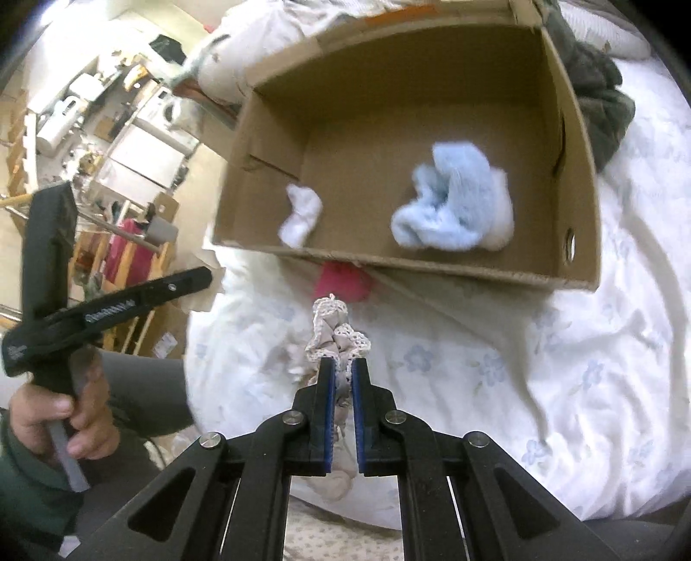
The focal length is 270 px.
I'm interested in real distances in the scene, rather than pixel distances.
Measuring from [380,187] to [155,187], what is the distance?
266.5 cm

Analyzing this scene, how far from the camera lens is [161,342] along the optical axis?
3.277 feet

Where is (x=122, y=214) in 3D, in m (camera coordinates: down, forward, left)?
(-0.740, 1.630, 1.935)

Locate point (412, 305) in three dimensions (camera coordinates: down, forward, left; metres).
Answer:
(0.005, 0.209, -0.055)

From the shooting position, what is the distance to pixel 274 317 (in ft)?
0.905

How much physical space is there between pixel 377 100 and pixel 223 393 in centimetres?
37.0

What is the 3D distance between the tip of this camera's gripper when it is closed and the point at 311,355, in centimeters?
2.2

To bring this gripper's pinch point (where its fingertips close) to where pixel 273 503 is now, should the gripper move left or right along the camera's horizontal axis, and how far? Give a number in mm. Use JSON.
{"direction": "left", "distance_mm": 16}

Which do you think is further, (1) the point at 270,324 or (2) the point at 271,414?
(1) the point at 270,324

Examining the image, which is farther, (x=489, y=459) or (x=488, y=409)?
(x=488, y=409)

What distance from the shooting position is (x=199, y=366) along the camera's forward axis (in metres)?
0.310

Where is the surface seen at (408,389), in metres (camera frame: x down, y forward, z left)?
(0.070, 0.193, -0.050)

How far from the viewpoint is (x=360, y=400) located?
8.8 centimetres

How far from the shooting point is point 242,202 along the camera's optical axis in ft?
0.782

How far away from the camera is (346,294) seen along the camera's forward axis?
0.717ft

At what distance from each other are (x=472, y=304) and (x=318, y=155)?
0.784 feet

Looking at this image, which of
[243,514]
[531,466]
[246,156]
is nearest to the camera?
[243,514]

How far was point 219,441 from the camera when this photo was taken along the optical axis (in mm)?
63

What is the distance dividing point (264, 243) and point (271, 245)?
1.0 centimetres

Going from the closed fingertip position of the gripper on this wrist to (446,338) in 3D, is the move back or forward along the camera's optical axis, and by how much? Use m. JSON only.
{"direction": "forward", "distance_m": 0.061}

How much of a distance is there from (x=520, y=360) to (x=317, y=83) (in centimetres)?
29.8

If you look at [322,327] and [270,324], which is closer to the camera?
[322,327]

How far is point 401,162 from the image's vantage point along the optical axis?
0.744 ft

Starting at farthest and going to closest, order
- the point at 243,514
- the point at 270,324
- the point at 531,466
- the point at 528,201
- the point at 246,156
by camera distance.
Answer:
the point at 270,324, the point at 246,156, the point at 528,201, the point at 531,466, the point at 243,514

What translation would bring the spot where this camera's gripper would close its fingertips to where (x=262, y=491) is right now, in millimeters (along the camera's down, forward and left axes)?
(7, -83, 19)

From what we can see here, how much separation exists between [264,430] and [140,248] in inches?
70.27

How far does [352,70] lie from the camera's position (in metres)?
0.176
